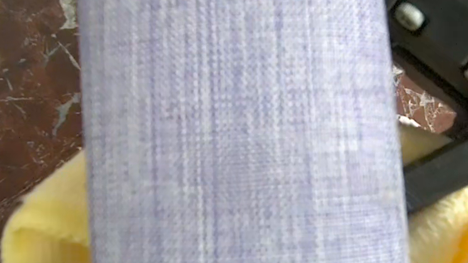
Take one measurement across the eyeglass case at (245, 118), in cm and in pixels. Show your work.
Real size ≈ 5.5 cm
Endpoints: (83, 132), (394, 107)
Size in the image = √((394 − 83)² + (132 − 107)²) = 312 px
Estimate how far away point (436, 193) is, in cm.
10.2
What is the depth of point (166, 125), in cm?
6.8
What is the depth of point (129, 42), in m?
0.071
